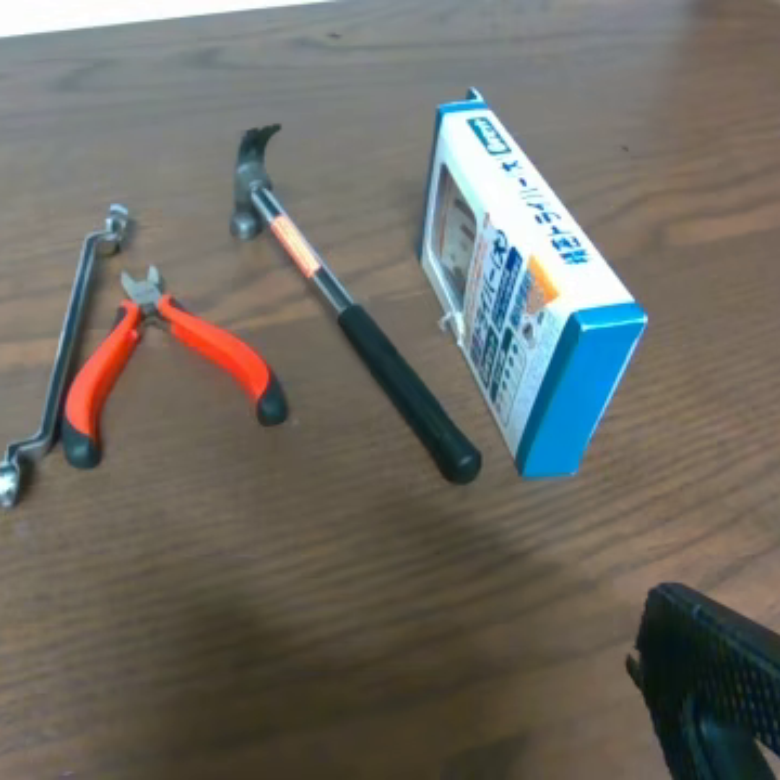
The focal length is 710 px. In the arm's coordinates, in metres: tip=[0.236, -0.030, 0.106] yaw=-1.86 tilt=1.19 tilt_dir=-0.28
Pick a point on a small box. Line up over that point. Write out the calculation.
Small box: pixel (544, 321)
Going straight down, the gripper lands: below the image
Gap right in the image ≈ 0.076 m
Gap up in the image ≈ 0.125 m
Image right, in the arm's axes = (cos(yaw), sin(yaw)) = (cos(-1.86), sin(-1.86)) = (-0.285, -0.958)
Image up, in the arm's axes = (-sin(yaw), cos(yaw)) = (0.958, -0.285)
Move = gap right × image right + gap up × image up = 0.076 × (-0.285, -0.958) + 0.125 × (0.958, -0.285) = (0.098, -0.108) m
Goal = tip + move = (0.236, -0.030) + (0.098, -0.108) = (0.334, -0.138) m
Length of the move = √(0.098² + (-0.108)²) = 0.146 m
Already lined up (within 0.02 m)? 0.146 ≥ 0.02, so no
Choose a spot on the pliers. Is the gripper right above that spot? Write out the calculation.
Pliers: pixel (150, 306)
Going straight down, the gripper lands: below the image
Gap right in the image ≈ -0.065 m
Gap up in the image ≈ 0.191 m
Image right, in the arm's axes = (cos(yaw), sin(yaw)) = (cos(-1.86), sin(-1.86)) = (-0.285, -0.958)
Image up, in the arm's axes = (-sin(yaw), cos(yaw)) = (0.958, -0.285)
Move = gap right × image right + gap up × image up = -0.065 × (-0.285, -0.958) + 0.191 × (0.958, -0.285) = (0.202, 0.008) m
Goal = tip + move = (0.236, -0.030) + (0.202, 0.008) = (0.438, -0.022) m
Length of the move = √(0.202² + 0.008²) = 0.202 m
Lined up (within 0.02 m)? 0.202 ≥ 0.02, so no
